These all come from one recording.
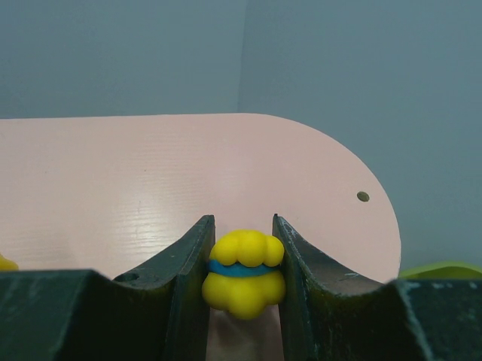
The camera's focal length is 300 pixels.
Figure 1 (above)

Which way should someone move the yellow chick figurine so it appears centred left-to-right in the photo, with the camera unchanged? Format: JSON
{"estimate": "right"}

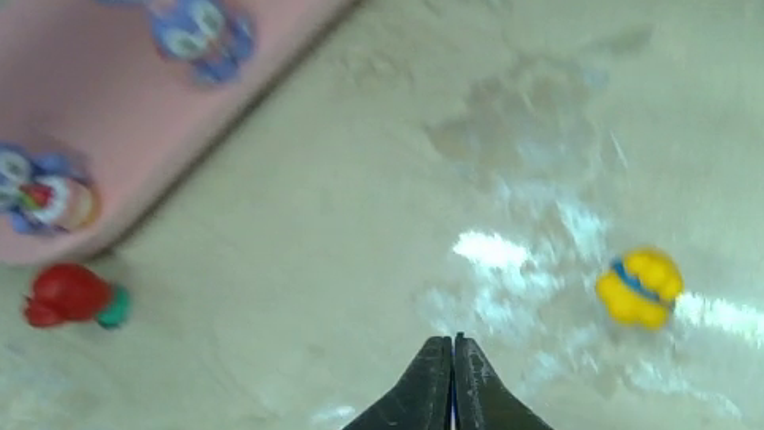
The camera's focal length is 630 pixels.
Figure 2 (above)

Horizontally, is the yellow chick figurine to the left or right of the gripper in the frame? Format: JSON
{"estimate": "right"}

